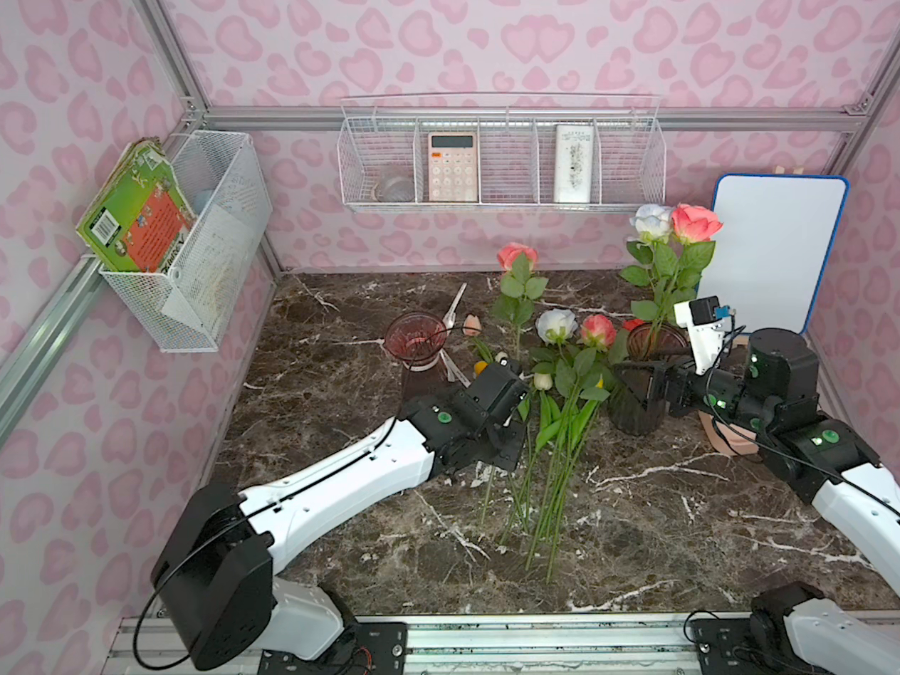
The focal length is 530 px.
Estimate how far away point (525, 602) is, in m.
0.795
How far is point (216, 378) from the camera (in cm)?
104.3
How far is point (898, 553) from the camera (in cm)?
45.9
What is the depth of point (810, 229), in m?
0.908
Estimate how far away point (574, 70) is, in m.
0.936
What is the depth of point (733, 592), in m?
0.799
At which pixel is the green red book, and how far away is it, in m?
(145, 216), 0.743 m
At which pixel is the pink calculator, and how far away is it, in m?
(452, 157), 0.955 m
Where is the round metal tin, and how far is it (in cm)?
(394, 189), 95.0 cm
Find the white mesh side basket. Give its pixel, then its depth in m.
(191, 304), 0.737 m
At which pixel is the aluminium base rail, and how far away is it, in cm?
(456, 661), 74.8 cm
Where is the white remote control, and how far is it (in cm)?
(573, 144), 93.7 cm
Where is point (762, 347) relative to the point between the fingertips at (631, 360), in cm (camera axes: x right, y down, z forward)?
10.0, -3.0, -16.8
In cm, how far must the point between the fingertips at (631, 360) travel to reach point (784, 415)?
21.4
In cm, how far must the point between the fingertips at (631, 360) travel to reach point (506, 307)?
26.4
